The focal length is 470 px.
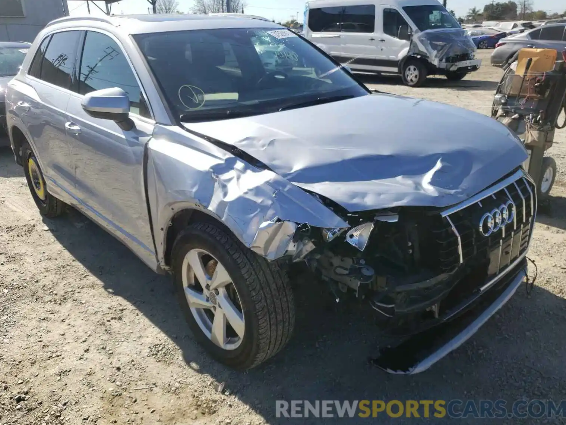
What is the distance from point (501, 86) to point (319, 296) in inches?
123

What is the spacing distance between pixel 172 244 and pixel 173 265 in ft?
0.42

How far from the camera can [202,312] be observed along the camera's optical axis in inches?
108

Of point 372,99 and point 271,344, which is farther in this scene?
point 372,99

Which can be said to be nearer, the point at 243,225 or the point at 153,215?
the point at 243,225

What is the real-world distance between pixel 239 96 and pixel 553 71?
10.1 ft

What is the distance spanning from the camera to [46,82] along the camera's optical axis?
406cm

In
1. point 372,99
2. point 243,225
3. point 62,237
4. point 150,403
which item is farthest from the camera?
point 62,237

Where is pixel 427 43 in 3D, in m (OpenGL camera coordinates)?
(3.90, 4.57, -12.65)

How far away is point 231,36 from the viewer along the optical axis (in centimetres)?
333

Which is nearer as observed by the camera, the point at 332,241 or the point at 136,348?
the point at 332,241

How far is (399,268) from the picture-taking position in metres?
2.16

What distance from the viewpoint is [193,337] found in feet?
9.58

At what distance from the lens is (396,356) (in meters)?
2.25

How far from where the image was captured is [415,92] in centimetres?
1219

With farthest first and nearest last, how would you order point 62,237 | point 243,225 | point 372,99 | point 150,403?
point 62,237
point 372,99
point 150,403
point 243,225

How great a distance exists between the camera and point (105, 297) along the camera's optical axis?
344cm

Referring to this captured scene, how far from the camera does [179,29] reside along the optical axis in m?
3.16

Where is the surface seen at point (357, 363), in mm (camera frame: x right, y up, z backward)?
(427, -862, -2685)

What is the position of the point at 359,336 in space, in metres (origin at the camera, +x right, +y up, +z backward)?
(0.47, -0.77, -2.90)

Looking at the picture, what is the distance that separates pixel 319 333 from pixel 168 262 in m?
1.03

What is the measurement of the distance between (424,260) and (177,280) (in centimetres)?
143

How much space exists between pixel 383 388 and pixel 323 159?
1280 millimetres
